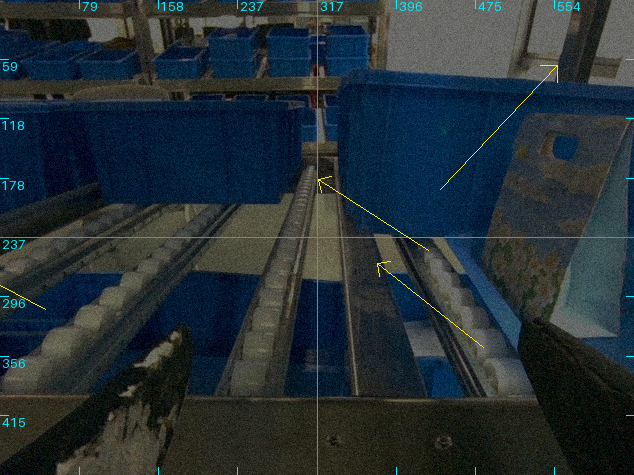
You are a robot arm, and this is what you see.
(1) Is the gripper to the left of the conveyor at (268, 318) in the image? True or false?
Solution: False.
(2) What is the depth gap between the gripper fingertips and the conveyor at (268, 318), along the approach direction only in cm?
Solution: 18.5
